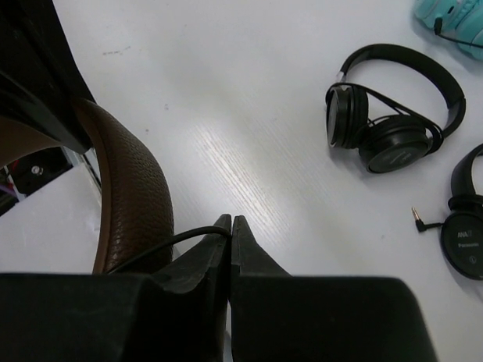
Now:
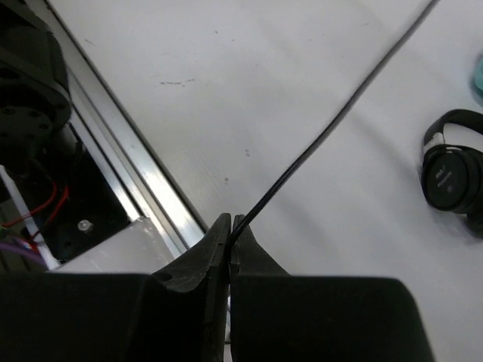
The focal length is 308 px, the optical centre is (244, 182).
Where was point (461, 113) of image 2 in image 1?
[379, 48]
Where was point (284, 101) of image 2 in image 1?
[206, 57]
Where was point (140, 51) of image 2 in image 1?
[89, 27]
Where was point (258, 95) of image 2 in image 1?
[182, 54]
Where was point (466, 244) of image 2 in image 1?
[359, 177]
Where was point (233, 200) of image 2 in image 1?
[152, 146]
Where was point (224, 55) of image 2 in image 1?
[158, 20]
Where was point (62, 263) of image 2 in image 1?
[27, 196]
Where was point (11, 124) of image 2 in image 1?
moved
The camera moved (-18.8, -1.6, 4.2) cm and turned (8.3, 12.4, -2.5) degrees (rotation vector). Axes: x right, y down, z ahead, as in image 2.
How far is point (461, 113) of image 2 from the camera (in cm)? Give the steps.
Same point in image 1: (379, 48)
Lens distortion: small
Corrected for the turn = (379, 48) rotated by (-8.3, -12.4, 2.5) degrees = (305, 109)
Parallax in x = 305 - 461 = -156 px
Pixels from centre = 305 - 244 = 61 px
Depth = (focal length × move right - pixels from centre × move ahead) / parallax = (308 × (-18.8) - 61 × 4.2) / (-156) = (-5790.4 - 256.2) / (-156) = -6046.6 / (-156) = 38.8 cm
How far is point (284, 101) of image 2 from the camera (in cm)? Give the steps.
Same point in image 1: (206, 57)
Lens distortion: small
Corrected for the turn = (206, 57) rotated by (-8.3, -12.4, 2.5) degrees = (144, 99)
Parallax in x = 144 - 284 = -140 px
Pixels from centre = 144 - 244 = -100 px
Depth = (focal length × move right - pixels from centre × move ahead) / parallax = (308 × (-18.8) - (-100) × 4.2) / (-140) = (-5790.4 - (-420)) / (-140) = -5370.4 / (-140) = 38.4 cm
